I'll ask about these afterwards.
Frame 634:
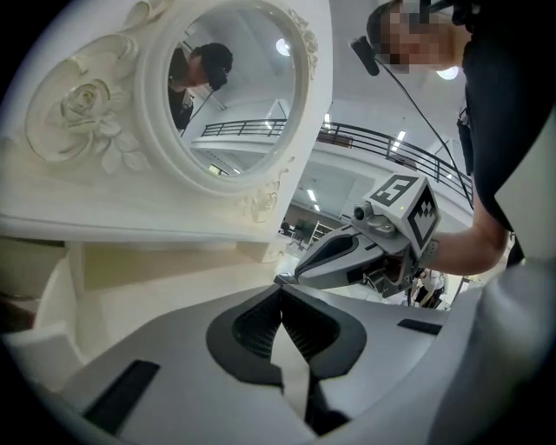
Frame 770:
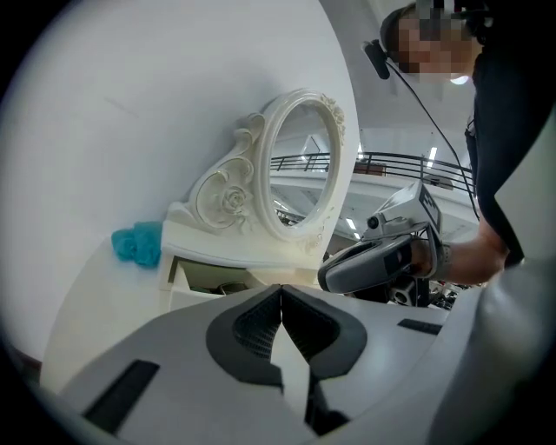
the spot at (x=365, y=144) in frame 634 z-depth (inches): 96.6
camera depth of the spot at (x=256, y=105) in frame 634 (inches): 139.4
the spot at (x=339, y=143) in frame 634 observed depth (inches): 104.8
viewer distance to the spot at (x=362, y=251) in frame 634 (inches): 5.2
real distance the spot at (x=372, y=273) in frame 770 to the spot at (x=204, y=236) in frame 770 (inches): 11.1
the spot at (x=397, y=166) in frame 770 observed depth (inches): 91.7
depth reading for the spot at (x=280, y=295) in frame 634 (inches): 3.9
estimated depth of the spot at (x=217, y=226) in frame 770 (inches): 11.8
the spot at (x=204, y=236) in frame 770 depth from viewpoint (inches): 9.9
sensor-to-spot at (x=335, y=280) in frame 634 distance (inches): 5.2
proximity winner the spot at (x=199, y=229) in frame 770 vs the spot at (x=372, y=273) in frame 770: spot at (x=372, y=273) in frame 770
